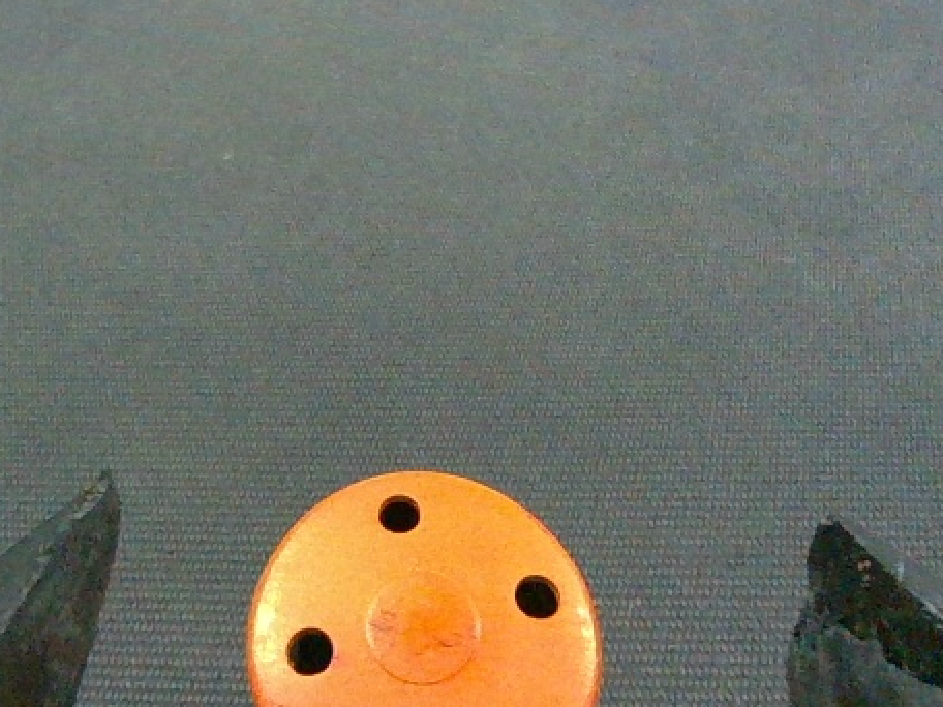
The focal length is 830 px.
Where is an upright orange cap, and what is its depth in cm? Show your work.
Position in the image: (424, 635)
Edge pixels: (249, 639), (600, 639)
Span in pixels = 600 − 249 = 351 px
Actual span ≈ 4.3 cm
Depth = focal length × actual span / span in pixels = 830 × 4.3 / 351 = 10.2 cm
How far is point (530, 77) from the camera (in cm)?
33.8
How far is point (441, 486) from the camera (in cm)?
11.6
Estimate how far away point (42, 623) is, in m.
0.08
